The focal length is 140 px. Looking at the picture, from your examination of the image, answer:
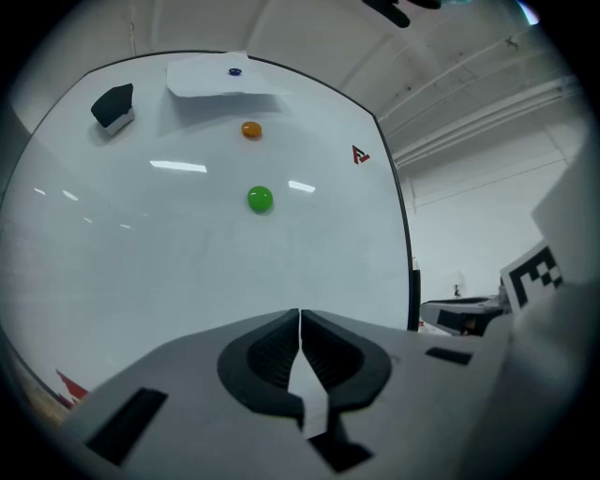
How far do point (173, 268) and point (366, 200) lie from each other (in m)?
0.313

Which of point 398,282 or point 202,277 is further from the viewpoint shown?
point 398,282

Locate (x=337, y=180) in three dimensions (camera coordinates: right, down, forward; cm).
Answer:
(6.4, -10.5, 23.2)

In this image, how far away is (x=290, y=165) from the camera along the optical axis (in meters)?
0.197

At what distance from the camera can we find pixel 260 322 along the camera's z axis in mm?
80

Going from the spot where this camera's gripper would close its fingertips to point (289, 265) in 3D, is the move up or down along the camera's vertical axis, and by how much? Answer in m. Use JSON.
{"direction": "up", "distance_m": 0.022}

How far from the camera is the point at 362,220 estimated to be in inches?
9.42

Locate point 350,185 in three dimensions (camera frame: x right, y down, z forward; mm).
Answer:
(92, -102, 245)

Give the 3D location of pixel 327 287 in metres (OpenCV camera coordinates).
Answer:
(0.037, 0.064, 0.186)

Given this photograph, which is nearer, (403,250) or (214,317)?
(214,317)

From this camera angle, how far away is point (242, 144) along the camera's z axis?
6.75 inches

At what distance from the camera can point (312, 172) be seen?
0.212m

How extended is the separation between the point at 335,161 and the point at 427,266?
2.414m

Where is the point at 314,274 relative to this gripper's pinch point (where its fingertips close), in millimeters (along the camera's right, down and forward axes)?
(10, -9, 71)

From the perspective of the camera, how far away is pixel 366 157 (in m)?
0.295

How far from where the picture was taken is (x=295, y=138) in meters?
0.214

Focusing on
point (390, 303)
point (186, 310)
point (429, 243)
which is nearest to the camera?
point (186, 310)

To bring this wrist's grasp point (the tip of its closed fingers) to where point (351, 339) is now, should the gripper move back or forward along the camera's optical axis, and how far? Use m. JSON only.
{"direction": "back", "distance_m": 0.049}

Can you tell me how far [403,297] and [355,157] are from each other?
327mm

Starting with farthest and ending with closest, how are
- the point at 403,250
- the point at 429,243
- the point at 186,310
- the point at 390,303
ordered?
the point at 429,243 → the point at 403,250 → the point at 390,303 → the point at 186,310

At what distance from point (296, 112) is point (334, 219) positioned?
0.778ft

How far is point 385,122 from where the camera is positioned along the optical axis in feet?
5.962

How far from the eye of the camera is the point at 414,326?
0.827 feet

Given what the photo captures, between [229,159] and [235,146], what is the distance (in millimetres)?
26

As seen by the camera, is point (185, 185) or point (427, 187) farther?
point (427, 187)

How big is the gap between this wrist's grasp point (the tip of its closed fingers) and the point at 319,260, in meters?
0.084

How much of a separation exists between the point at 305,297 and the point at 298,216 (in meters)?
0.106
